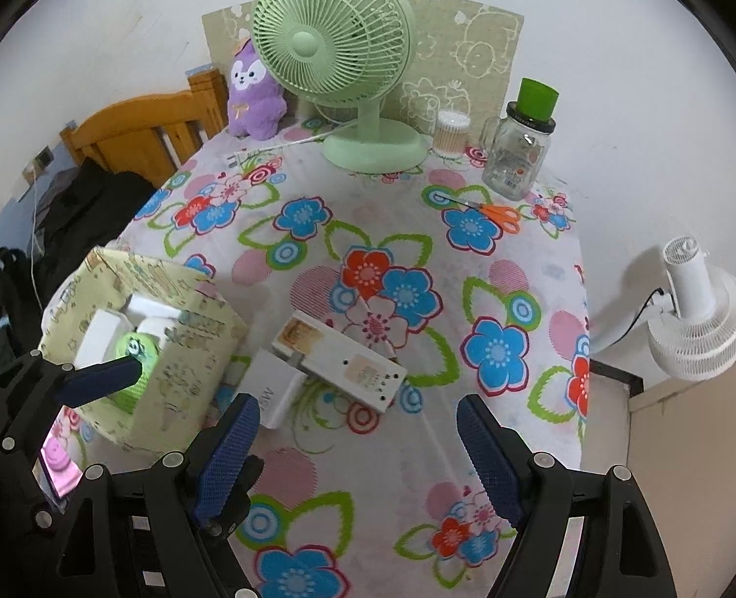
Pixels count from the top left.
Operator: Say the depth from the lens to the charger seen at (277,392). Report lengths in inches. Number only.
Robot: 9
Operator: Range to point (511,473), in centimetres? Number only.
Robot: 7
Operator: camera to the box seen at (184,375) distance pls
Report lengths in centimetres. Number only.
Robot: 20
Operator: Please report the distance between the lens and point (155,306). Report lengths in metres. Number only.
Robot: 0.30
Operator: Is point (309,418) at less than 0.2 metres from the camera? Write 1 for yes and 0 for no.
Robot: 0
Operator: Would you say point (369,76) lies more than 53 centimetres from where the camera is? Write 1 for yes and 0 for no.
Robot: 0
